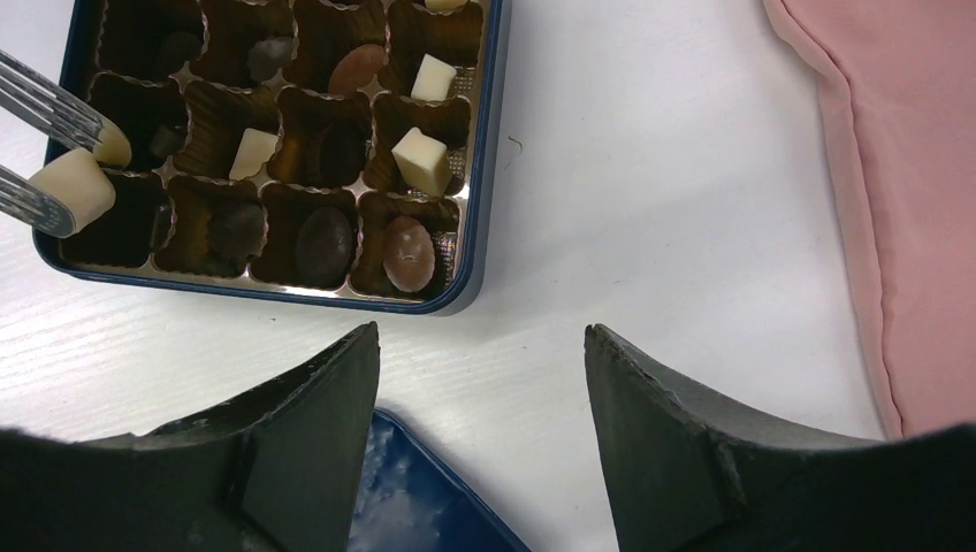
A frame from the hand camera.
> The pink cloth at (889, 48) would end up on which side, left or right, if the picture were turned through 180°?
Left.
> If I add a logo on one half, which half makes it overlap the part of the pink cloth at (889, 48), left or right?
Right.
